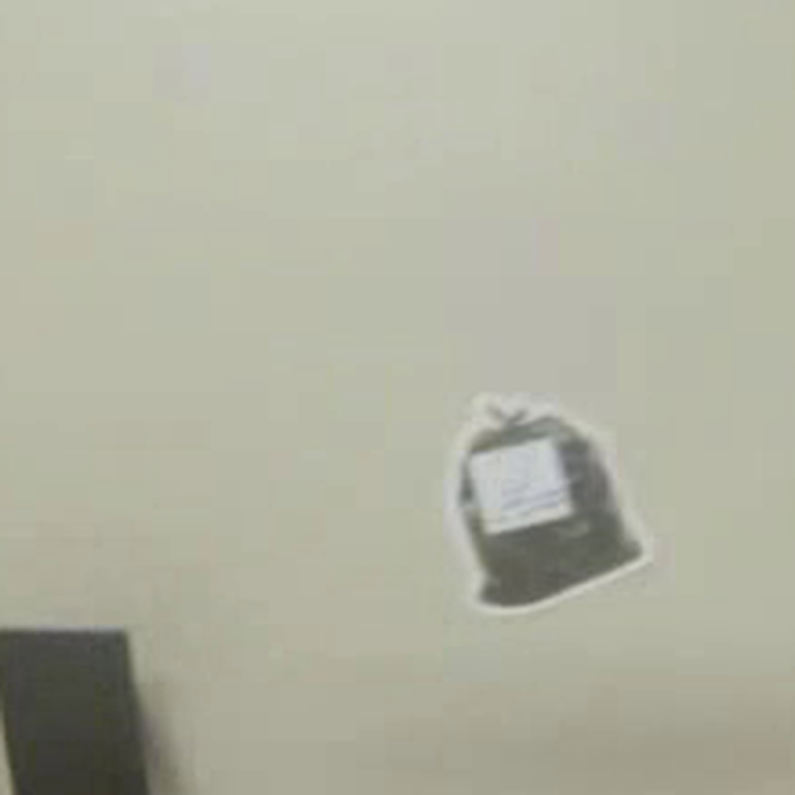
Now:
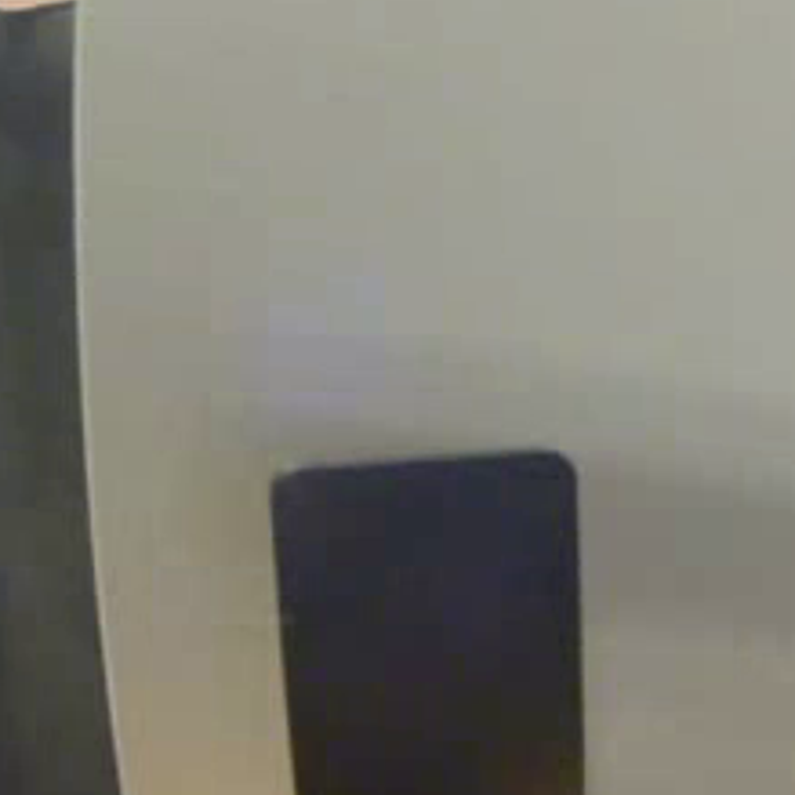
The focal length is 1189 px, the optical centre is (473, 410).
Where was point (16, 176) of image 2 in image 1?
out of view
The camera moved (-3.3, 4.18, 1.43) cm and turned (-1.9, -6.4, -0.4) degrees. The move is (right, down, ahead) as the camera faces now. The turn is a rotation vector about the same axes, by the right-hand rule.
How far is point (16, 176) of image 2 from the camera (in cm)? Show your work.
Same point in image 1: out of view, so can't triangulate
Estimated depth ≈ 81.5 cm
